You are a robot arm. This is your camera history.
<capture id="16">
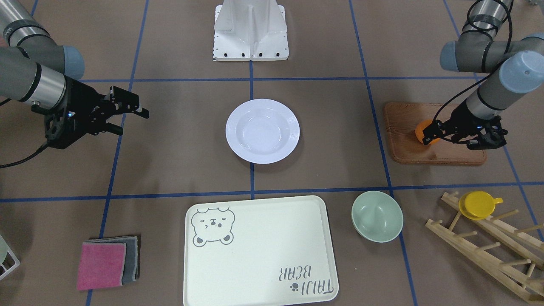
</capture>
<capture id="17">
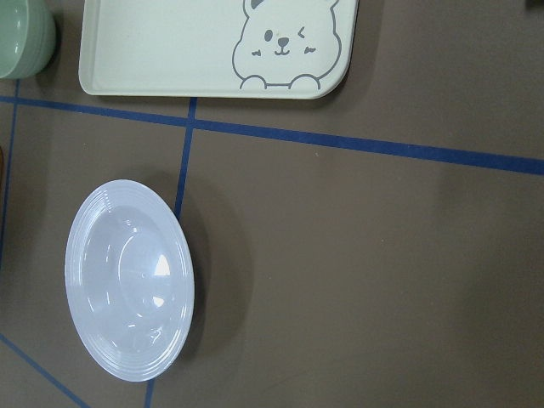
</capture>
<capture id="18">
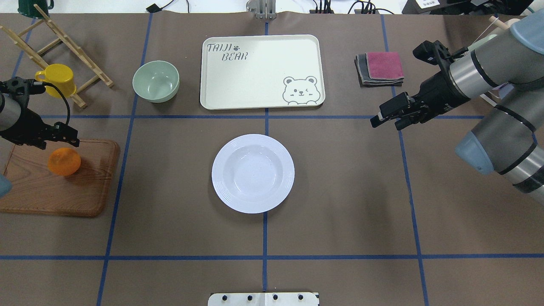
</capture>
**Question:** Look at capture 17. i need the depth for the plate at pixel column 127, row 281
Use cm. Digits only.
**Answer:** 47.0

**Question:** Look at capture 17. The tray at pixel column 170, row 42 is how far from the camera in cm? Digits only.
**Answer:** 43.9

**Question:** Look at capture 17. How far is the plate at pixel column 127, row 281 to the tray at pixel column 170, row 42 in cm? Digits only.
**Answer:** 28.1

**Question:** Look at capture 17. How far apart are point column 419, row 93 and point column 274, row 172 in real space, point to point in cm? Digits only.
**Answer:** 14.3

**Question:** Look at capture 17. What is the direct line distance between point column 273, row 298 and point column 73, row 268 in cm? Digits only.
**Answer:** 27.4

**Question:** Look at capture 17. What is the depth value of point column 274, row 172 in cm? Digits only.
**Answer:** 36.9

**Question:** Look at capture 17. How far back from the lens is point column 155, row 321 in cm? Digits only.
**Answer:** 43.9

